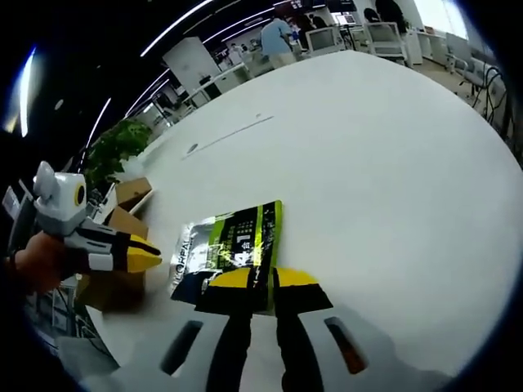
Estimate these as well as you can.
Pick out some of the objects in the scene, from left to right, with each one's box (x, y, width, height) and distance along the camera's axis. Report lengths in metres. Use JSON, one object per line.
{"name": "green and black packet", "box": [170, 200, 113, 111], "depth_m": 0.196}
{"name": "white cabinet", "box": [215, 72, 25, 22], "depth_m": 2.516}

